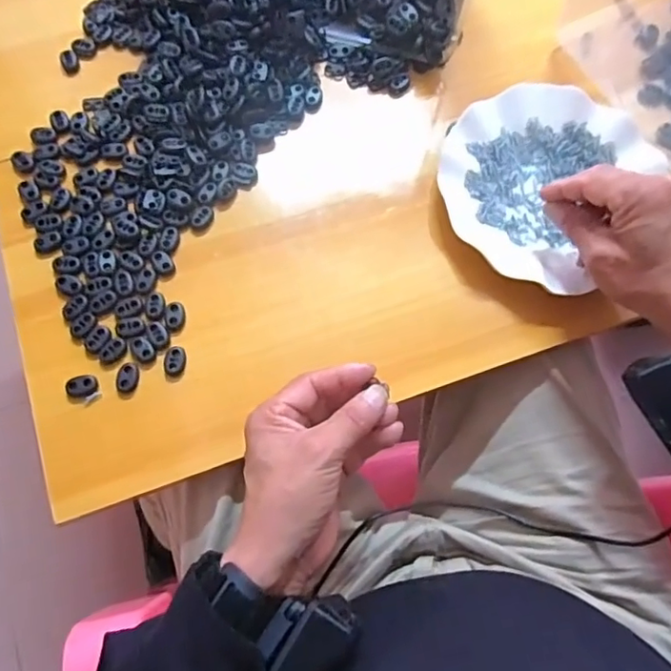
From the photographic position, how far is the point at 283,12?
0.489 meters

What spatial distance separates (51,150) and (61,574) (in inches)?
26.03

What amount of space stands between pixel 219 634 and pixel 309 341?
20.1 centimetres

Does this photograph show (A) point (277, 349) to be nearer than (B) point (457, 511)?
Yes

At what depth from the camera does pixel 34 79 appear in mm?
494

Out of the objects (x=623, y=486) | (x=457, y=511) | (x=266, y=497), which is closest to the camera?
(x=266, y=497)

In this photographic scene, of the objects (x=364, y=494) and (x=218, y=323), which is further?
(x=364, y=494)

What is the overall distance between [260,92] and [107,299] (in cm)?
21.6

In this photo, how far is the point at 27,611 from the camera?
2.712ft

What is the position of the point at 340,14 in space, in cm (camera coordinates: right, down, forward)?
(0.5, -28.9, 50.8)

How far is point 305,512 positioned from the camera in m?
0.317

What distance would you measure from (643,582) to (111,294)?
444mm

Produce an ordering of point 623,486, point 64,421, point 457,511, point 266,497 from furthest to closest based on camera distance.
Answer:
point 457,511 → point 623,486 → point 64,421 → point 266,497

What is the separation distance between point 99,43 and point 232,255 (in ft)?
0.817

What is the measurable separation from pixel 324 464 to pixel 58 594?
728 mm

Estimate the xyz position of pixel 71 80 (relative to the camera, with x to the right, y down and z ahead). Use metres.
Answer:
(-0.233, -0.225, 0.497)

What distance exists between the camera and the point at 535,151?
48.2 centimetres

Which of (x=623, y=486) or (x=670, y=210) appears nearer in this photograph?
(x=670, y=210)

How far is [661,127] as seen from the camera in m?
0.500

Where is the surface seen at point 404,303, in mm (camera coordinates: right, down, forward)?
(53, -25, 435)

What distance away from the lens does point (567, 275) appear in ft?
1.417

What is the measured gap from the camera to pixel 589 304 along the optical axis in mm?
422

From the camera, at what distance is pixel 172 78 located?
0.481m
